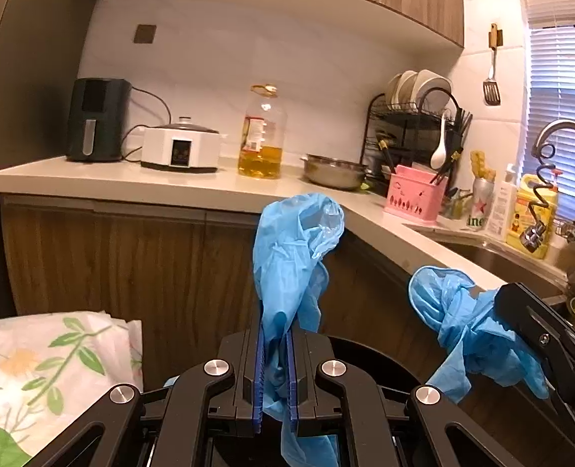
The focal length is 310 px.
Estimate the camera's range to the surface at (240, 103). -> Roughly 115.0 centimetres.
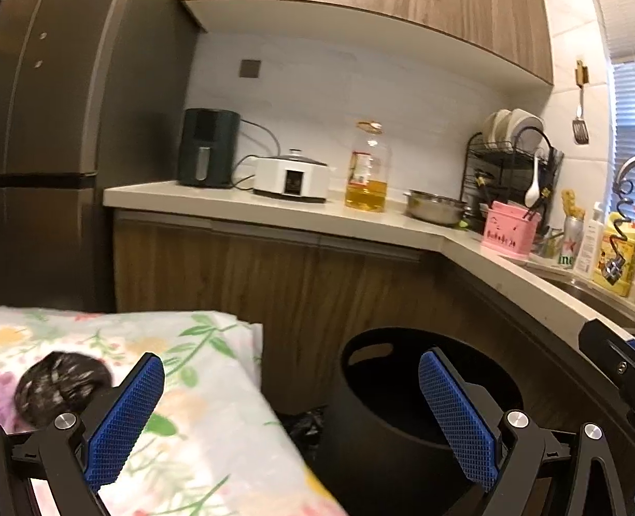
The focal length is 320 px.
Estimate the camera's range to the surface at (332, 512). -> Roughly 20.6 centimetres.
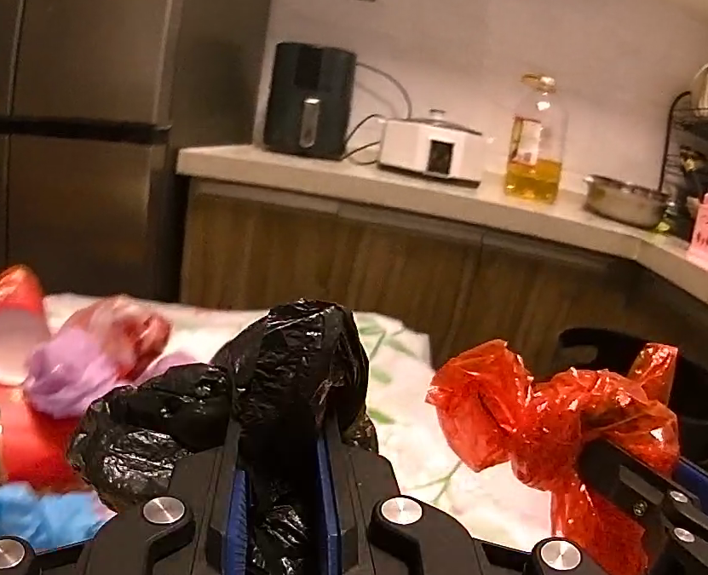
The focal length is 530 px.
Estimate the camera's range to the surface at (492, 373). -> Roughly 19.9 centimetres.
